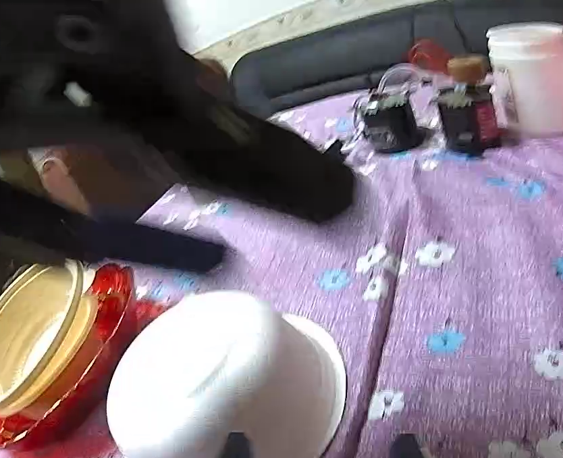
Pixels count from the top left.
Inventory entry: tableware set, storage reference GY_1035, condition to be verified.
Prompt: depth check: the white jar located at (x=534, y=78) vs the dark sofa located at (x=393, y=38), which is farther
Response: Measured from the camera, the farther of the white jar located at (x=534, y=78) and the dark sofa located at (x=393, y=38) is the dark sofa.

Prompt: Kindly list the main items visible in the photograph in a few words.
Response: Bowls, red dish, dark jars, pale container, floral cloth, black seat.

Prompt: How far off is the purple flowered tablecloth located at (x=561, y=308) from whoever took this picture?
Response: The depth of the purple flowered tablecloth located at (x=561, y=308) is 186 mm.

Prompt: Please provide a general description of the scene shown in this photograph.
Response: The photograph shows a surface covered with a purple floral cloth, on which bowls, dark jars and a pale plastic container are placed. Dark, blurred parts, probably belonging to the gripper, extend across the upper left, and a black padded seat is visible in the background.

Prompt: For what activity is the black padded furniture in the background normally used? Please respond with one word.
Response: Sitting

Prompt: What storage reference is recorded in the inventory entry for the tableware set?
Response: The recorded storage reference is GY_1035.

